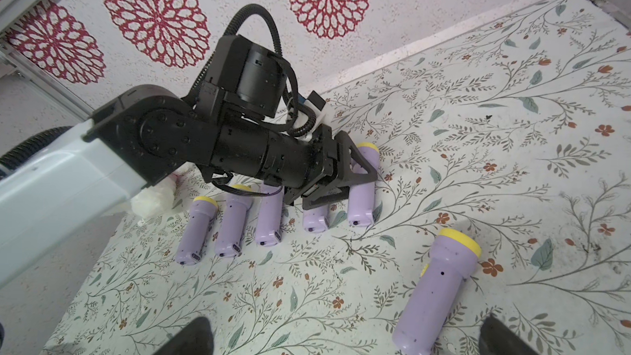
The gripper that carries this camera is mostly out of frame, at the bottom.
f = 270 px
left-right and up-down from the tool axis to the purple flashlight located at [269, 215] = 12.8 cm to the left / 15.9 cm down
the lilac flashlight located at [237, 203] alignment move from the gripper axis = 20.1 cm to the left / 16.9 cm down
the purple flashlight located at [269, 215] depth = 44.3 cm
